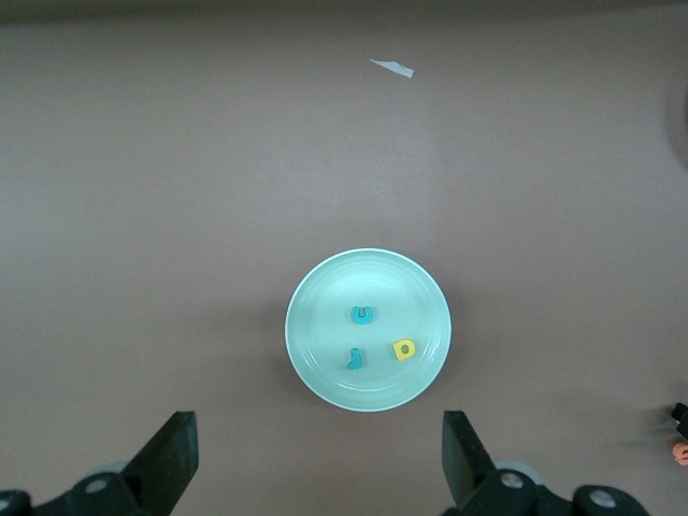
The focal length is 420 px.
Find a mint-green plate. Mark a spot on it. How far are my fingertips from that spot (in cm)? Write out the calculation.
Where the fingertips would meet: at (321, 420), depth ≈ 16.4 cm
Mint-green plate: at (381, 280), depth ≈ 51.2 cm
Ahead = object depth - fingertip depth = 51.2 - 16.4 = 34.8 cm
Right of the fingertips ≈ 5.2 cm
Down from the fingertips ≈ -4.1 cm
Straight-line distance = √(ahead² + right² + down²) = √(34.8² + 5.2² + (-4.1)²) = 35.4 cm
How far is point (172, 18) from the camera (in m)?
0.50
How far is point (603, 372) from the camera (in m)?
0.52
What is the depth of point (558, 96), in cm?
50.1
